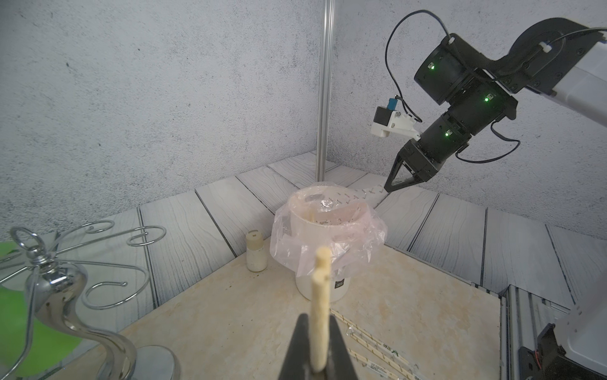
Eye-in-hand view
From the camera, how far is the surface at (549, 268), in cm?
Close to 56.4 cm.

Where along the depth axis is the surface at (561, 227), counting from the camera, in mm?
527 mm.

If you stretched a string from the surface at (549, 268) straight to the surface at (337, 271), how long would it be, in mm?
Straight line: 598 mm.

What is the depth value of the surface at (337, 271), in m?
It's about 0.434 m away.

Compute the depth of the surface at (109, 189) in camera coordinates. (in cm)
Close to 41.1 cm.

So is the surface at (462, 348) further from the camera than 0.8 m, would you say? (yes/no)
No

